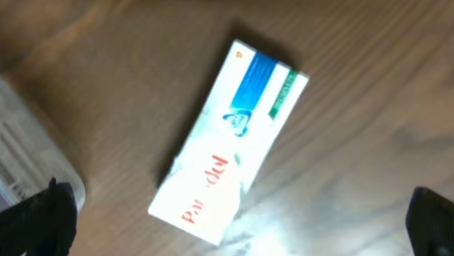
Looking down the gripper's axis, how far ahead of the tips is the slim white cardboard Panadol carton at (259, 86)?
11.1 centimeters.
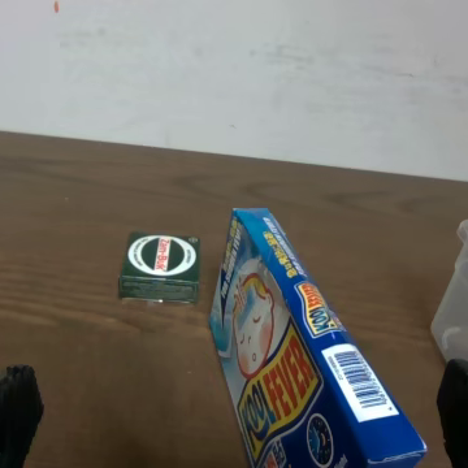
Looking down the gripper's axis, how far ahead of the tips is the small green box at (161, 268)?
22.0 centimeters.
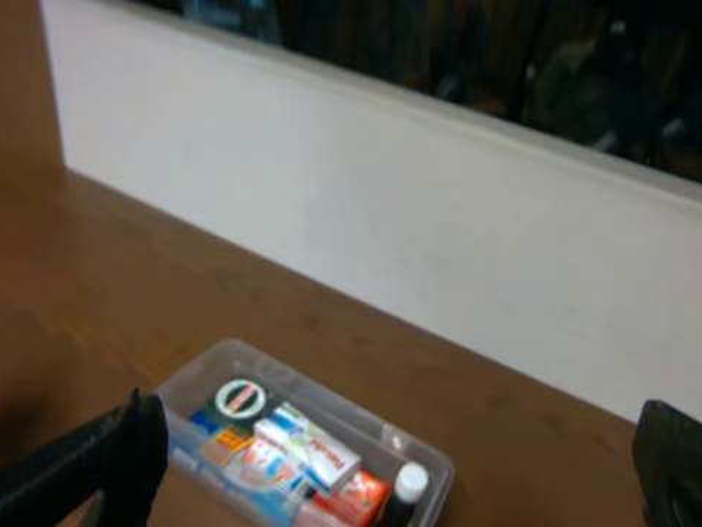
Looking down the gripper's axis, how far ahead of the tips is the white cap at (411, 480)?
26.4 centimeters.
